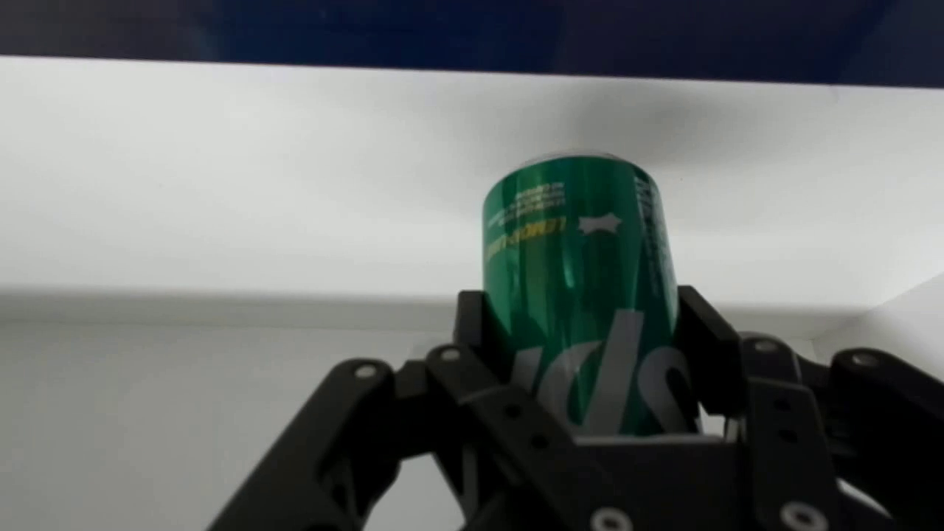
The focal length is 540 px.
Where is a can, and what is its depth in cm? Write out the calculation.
Position in the image: (579, 258)
Opposite edges: (489, 311), (677, 287)
Span in pixels = sqrt((677 - 489)**2 + (311 - 287)**2) = 190 px
Real span ~ 5.2 cm
Distance = focal length * real span / span in pixels = 540 * 5.2 / 190 = 14.8 cm
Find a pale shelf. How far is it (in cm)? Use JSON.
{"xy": [258, 184], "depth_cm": 29.3}
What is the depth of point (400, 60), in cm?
22.3
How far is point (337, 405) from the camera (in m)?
0.104
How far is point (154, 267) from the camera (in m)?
0.384
